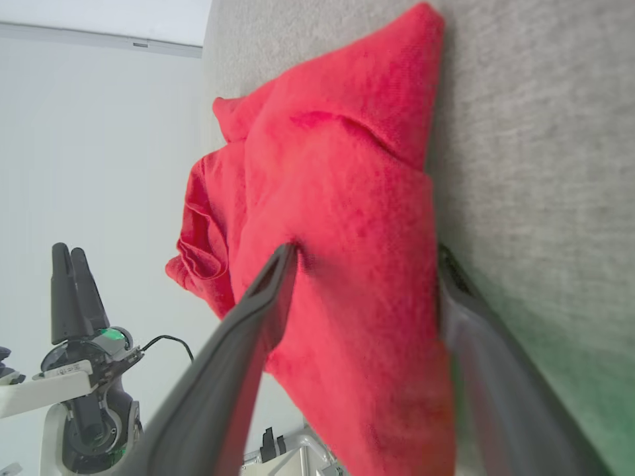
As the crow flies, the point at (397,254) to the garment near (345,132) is 4 centimetres.
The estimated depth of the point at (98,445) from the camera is 27 centimetres.
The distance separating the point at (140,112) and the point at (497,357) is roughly 104 centimetres.
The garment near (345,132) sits 9 centimetres from the camera.
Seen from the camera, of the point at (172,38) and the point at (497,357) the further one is the point at (172,38).
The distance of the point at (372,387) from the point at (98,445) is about 28 centimetres.
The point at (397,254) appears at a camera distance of 9 centimetres.
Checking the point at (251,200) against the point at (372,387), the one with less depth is the point at (372,387).
